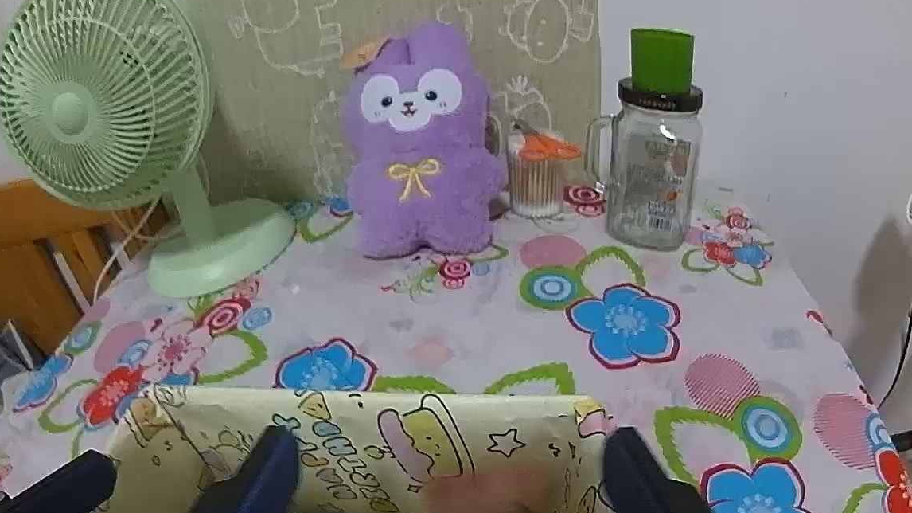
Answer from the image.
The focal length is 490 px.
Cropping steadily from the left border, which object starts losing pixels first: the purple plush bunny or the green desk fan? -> the green desk fan
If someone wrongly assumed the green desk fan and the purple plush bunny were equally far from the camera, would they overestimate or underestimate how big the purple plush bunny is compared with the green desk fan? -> underestimate
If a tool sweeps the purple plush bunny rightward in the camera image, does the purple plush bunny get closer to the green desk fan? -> no
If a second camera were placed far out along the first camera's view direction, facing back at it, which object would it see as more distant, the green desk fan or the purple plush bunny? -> the green desk fan
